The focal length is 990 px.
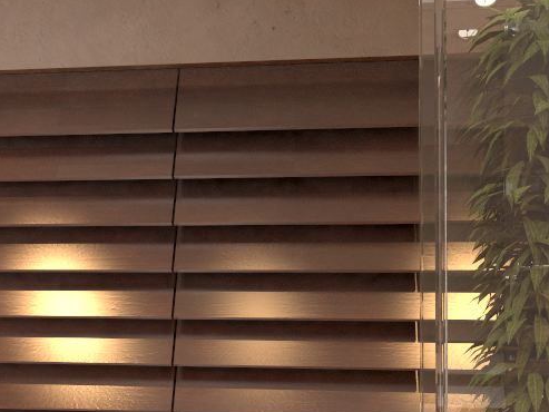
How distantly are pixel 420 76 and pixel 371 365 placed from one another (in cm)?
182

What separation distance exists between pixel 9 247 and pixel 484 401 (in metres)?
2.61

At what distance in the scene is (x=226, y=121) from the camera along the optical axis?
4.00m

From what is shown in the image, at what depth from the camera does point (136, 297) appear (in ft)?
13.1

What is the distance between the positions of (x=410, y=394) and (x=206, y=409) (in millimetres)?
799

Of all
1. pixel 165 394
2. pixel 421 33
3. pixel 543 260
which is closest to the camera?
pixel 543 260

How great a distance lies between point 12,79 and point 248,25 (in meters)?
1.04

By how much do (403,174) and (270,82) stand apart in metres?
0.66

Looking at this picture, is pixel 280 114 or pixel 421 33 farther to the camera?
pixel 280 114

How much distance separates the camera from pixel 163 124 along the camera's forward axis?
13.2ft

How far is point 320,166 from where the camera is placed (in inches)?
156

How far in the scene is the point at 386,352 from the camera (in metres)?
3.91

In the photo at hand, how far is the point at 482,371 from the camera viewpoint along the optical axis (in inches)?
76.2

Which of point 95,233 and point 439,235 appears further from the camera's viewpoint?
point 95,233

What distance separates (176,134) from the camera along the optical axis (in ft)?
13.5

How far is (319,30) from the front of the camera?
407 cm

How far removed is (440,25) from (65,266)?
239cm

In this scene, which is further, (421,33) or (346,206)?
(346,206)

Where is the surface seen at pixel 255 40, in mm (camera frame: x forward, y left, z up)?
(4085, 81, 673)

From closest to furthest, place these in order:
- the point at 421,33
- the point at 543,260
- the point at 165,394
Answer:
the point at 543,260
the point at 421,33
the point at 165,394

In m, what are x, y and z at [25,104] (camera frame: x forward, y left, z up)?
(4.12, 1.05, 0.43)

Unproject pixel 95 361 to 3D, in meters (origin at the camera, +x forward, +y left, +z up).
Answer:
(3.94, 0.73, -0.63)

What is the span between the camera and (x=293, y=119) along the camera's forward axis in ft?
13.1
